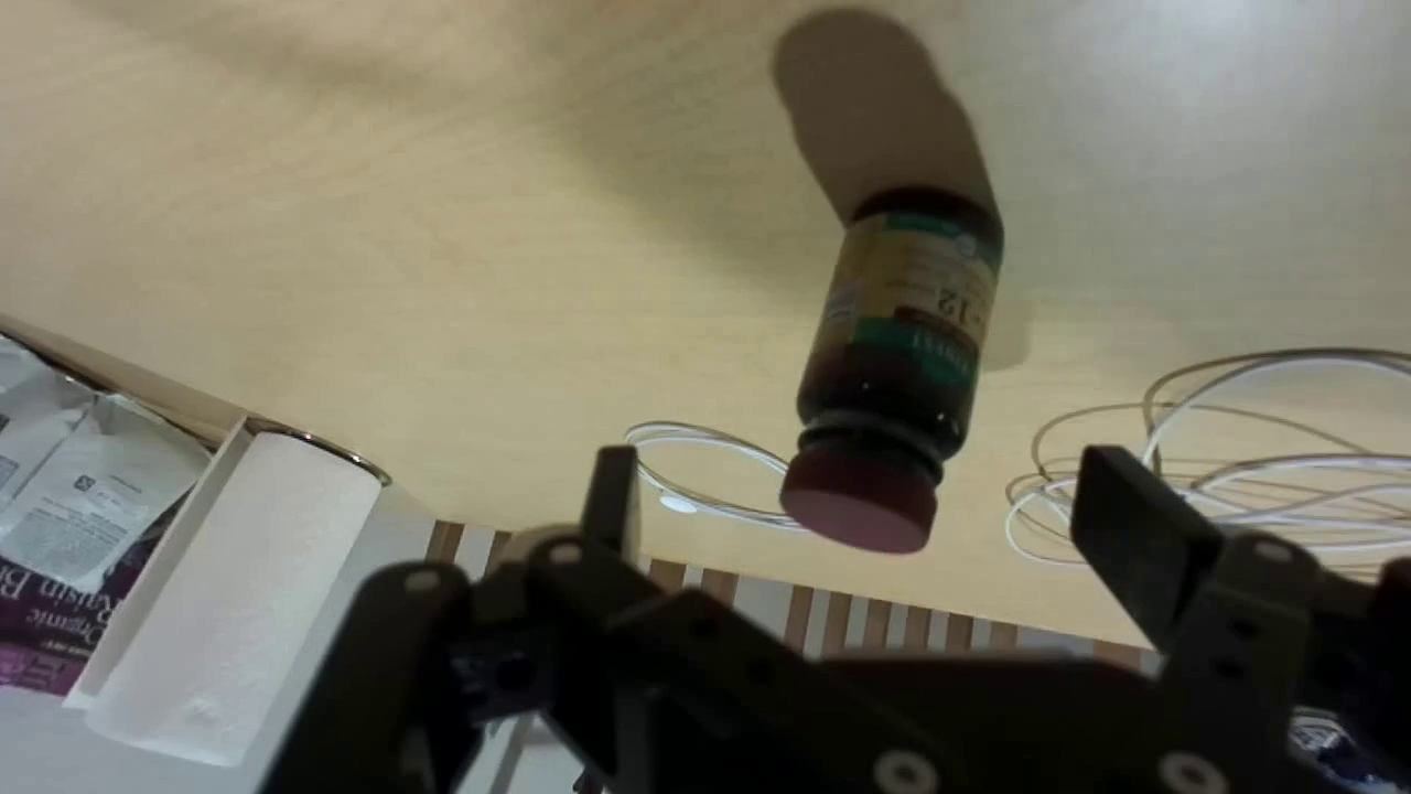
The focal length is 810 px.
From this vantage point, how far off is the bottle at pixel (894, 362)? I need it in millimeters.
208 mm.
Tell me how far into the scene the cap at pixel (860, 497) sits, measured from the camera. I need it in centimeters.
Around 20.0 cm.
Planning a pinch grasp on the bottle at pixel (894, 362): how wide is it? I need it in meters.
Something like 0.044 m.
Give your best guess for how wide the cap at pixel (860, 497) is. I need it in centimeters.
The cap at pixel (860, 497): about 3.9 cm.
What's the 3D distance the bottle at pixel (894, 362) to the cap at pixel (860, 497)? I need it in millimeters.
Approximately 36 mm.
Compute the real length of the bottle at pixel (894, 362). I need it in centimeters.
About 10.5 cm.
